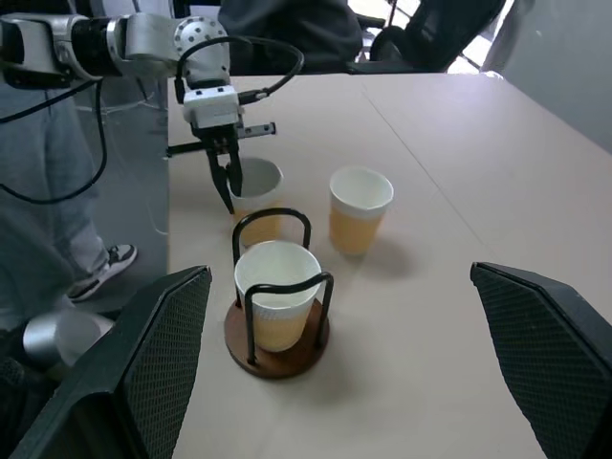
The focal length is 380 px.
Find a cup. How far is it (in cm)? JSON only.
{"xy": [361, 191], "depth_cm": 44.6}
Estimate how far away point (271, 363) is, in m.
0.342
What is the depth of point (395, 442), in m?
0.313
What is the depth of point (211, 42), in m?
0.372
